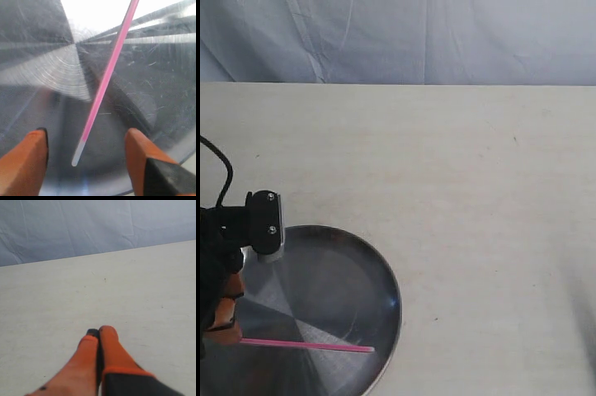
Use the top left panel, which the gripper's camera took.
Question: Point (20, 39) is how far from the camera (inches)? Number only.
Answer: 5.8

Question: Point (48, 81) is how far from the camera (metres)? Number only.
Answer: 0.159

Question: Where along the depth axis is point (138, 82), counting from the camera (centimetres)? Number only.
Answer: 17.1

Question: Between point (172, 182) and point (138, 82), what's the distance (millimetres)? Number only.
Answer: 109

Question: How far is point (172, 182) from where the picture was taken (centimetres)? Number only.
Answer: 7.1

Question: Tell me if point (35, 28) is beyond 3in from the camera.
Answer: yes

